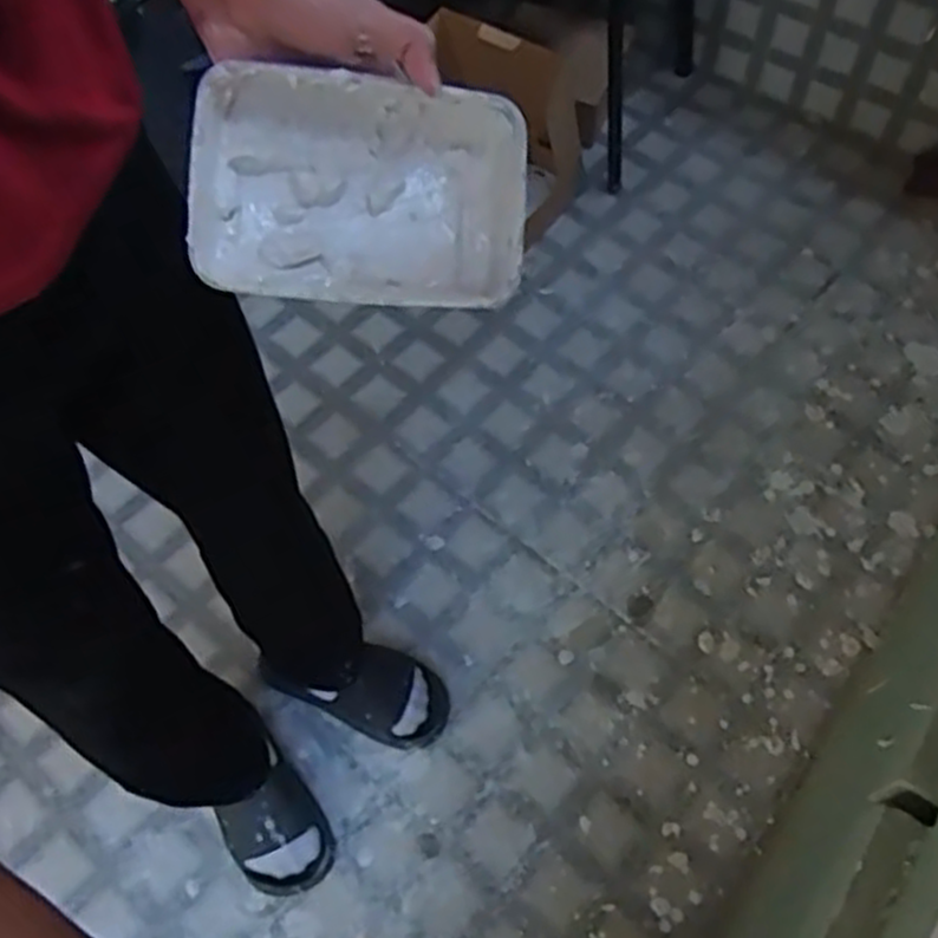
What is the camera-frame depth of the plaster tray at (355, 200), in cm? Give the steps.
Edges: (188, 185), (527, 185)
Actual size across the line of sight ~ 17.9 cm
Size in pixels = 527 - 188 = 339 px
Focal length ~ 920 px
Distance from the camera = focal length * actual size / size in pixels = 920 * 17.9 / 339 = 48.6 cm
